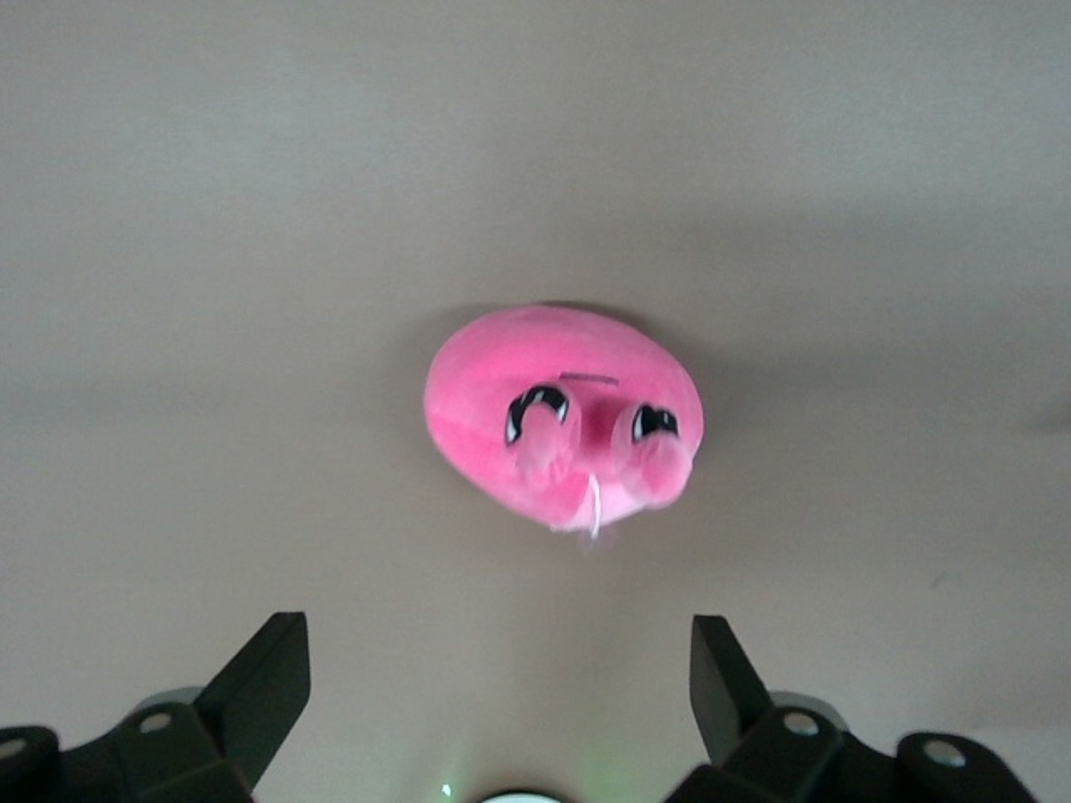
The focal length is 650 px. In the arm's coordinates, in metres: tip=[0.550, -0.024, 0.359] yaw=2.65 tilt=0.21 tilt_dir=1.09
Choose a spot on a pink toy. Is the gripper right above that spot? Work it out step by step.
Pink toy: pixel (559, 409)
Spot straight below the gripper: (519, 424)
Offset right in the picture ≈ 0.022 m
Offset up in the picture ≈ 0.008 m
Picture right, in the arm's axes = (cos(yaw), sin(yaw)) = (cos(2.65), sin(2.65)) = (-0.882, 0.472)
Picture up, in the arm's axes = (-sin(yaw), cos(yaw)) = (-0.472, -0.882)
Move = offset right × picture right + offset up × picture up = 0.022 × (-0.882, 0.472) + 0.008 × (-0.472, -0.882) = (-0.023, 0.003) m
Target = tip + move = (0.550, -0.024) + (-0.023, 0.003) = (0.527, -0.021) m
Length of the move = √((-0.023)² + 0.003²) = 0.023 m
Lined up (within 0.02 m)? 0.023 ≥ 0.02, so no
